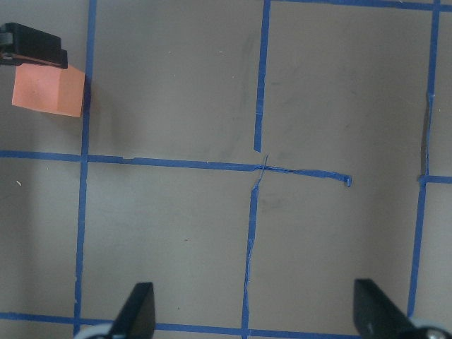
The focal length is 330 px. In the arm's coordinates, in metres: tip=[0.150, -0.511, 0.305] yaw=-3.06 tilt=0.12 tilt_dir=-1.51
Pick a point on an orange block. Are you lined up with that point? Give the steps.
Orange block: at (44, 88)
Spot straight below the gripper: (237, 216)
Offset right in the image ≈ -0.232 m
Offset up in the image ≈ 0.166 m
Image right, in the arm's axes = (cos(yaw), sin(yaw)) = (cos(-3.06), sin(-3.06)) = (-0.997, -0.082)
Image up, in the arm's axes = (-sin(yaw), cos(yaw)) = (0.082, -0.997)
Move = offset right × image right + offset up × image up = -0.232 × (-0.997, -0.082) + 0.166 × (0.082, -0.997) = (0.245, -0.146) m
Target = tip + move = (0.150, -0.511) + (0.245, -0.146) = (0.395, -0.657) m
Length of the move = √(0.245² + (-0.146)²) = 0.285 m
Lined up (within 0.02 m)? 0.285 ≥ 0.02, so no
